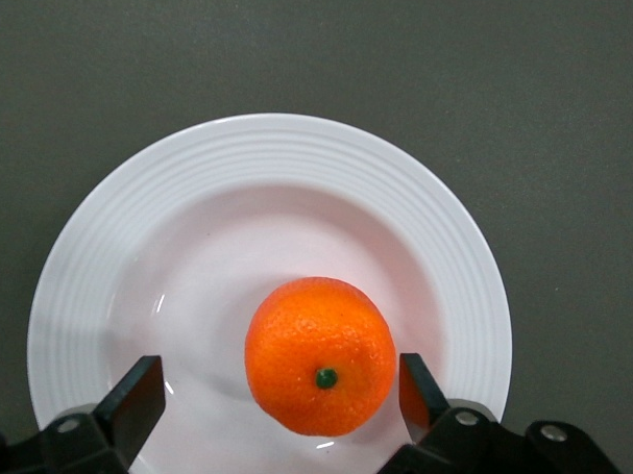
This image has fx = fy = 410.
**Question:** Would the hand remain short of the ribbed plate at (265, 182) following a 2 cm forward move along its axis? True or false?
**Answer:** True

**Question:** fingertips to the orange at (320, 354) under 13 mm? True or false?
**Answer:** False

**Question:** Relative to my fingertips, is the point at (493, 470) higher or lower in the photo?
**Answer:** Lower

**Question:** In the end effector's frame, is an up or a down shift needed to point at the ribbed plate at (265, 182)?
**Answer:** Up

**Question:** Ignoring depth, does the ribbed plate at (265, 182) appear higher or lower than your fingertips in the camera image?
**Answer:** Higher

